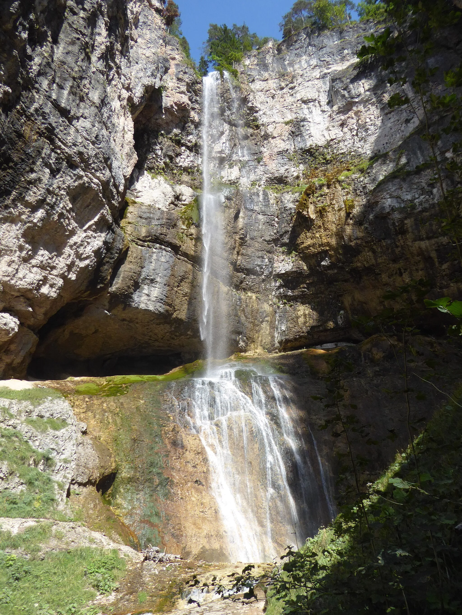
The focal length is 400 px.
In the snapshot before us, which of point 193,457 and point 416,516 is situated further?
point 193,457

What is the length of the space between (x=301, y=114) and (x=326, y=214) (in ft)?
28.2

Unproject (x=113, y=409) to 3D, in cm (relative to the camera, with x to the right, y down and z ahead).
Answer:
(-324, 282, 1117)

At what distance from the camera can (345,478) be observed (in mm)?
3740

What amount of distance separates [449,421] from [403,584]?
16.4ft

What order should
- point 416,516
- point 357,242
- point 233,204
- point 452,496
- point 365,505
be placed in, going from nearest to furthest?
point 416,516, point 452,496, point 365,505, point 357,242, point 233,204

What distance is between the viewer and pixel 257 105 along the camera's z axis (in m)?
23.4

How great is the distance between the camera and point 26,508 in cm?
721

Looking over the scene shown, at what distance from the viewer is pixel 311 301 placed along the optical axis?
58.2ft

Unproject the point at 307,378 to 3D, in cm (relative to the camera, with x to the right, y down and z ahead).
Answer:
(264, 246, 1404)

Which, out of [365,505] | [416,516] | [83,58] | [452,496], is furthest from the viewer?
[83,58]

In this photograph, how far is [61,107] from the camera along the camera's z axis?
11711mm

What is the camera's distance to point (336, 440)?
38.1 feet

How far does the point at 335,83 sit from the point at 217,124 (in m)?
6.84

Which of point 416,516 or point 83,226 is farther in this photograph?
point 83,226

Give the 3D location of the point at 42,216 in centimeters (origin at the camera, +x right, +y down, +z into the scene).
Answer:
(-528, -255, 1136)

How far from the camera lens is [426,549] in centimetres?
280

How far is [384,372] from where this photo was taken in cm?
1380

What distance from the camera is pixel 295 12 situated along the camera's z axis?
3114 cm

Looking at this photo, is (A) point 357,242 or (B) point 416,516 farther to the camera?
(A) point 357,242

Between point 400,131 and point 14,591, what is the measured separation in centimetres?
2052

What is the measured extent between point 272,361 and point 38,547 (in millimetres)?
10360

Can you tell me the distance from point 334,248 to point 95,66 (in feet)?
35.8
